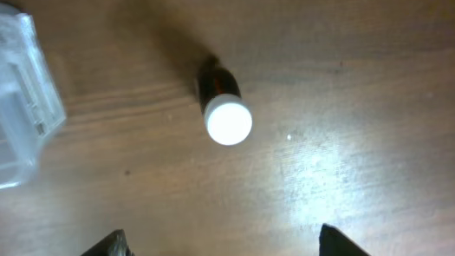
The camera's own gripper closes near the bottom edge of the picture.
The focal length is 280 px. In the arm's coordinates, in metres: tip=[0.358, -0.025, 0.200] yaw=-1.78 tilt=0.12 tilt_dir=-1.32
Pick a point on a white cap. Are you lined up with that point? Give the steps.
White cap: pixel (227, 114)
Spot straight below the gripper: (192, 101)
Error right in the image ≈ 0.020 m
Error up in the image ≈ 0.017 m (measured parallel to the ground, though from here the point appears below the landing spot)
Image right, in the arm's axes = (cos(yaw), sin(yaw)) = (cos(-1.78), sin(-1.78)) = (-0.208, -0.978)
Image up, in the arm's axes = (-sin(yaw), cos(yaw)) = (0.978, -0.208)
Move = error right * image right + error up * image up = 0.020 * (-0.208, -0.978) + 0.017 * (0.978, -0.208) = (0.012, -0.023) m
Target = tip + move = (0.358, -0.025) + (0.012, -0.023) = (0.370, -0.048) m
Distance to move = sqrt(0.012^2 + (-0.023)^2) = 0.026 m
Lined up (within 0.02 m)? 0.026 >= 0.02, so no
